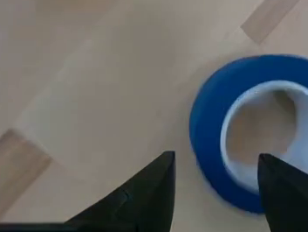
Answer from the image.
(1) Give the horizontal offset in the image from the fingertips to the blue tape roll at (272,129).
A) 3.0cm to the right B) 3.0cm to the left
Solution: A
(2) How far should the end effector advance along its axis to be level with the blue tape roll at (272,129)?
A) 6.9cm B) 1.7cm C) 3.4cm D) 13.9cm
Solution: C
